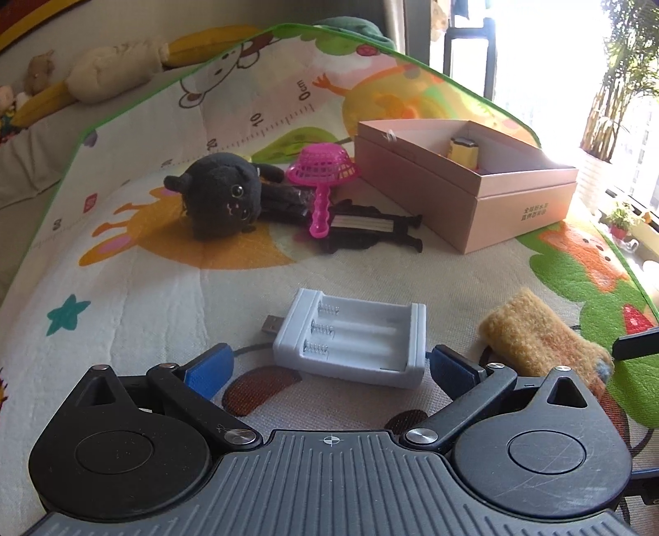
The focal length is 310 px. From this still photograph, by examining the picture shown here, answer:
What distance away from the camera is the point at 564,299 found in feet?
0.631

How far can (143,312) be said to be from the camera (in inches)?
7.25

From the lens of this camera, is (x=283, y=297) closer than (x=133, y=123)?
Yes

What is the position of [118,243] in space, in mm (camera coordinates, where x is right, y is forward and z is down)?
(-208, 249, -28)

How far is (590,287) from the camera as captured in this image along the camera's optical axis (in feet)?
0.659

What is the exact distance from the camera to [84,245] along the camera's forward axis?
0.824 feet

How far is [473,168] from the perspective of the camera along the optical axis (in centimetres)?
37.9

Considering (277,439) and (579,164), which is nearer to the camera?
(277,439)

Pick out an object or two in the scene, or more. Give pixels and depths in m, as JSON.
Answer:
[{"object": "battery charger", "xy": [354, 342], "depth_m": 0.144}]

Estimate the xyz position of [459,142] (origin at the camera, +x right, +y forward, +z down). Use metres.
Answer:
(0.174, 0.366, -0.174)

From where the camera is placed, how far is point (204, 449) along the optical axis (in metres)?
0.054

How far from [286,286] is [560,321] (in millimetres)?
186

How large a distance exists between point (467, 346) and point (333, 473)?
14.0 cm

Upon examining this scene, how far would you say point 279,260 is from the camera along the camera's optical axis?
23.5 cm

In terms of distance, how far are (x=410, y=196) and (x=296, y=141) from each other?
0.293 m

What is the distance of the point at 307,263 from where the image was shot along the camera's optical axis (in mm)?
231

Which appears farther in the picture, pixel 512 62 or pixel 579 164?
pixel 512 62
